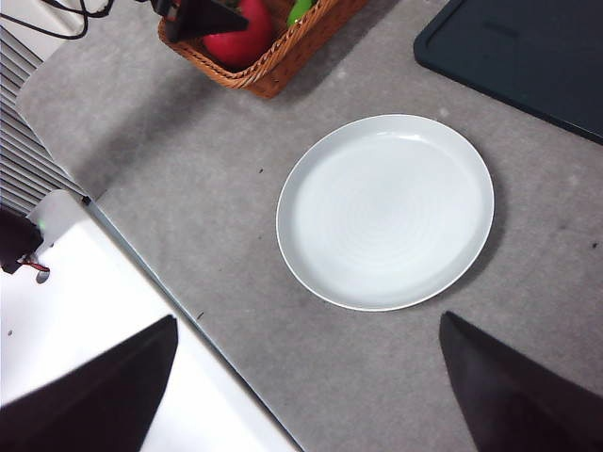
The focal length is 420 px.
I want the depth gap: how far behind the spot at (413, 431) is the spot at (84, 80)?

32.9 cm

I want the depth gap: how far behind the spot at (291, 151) is the spot at (121, 56)?

18.2 cm

I want the depth gap: how far behind the spot at (476, 295) is the spot at (575, 43)?

5.1 cm

What's the depth to the spot at (453, 257)?

33.7 cm

From the spot at (291, 151), how far is the spot at (453, 257)?

19.8 cm

What is the Euclidean distance between the spot at (84, 80) and the spot at (575, 43)?

62.4 cm

How much is the distance from the spot at (413, 431) to the spot at (121, 56)?

61.5 cm

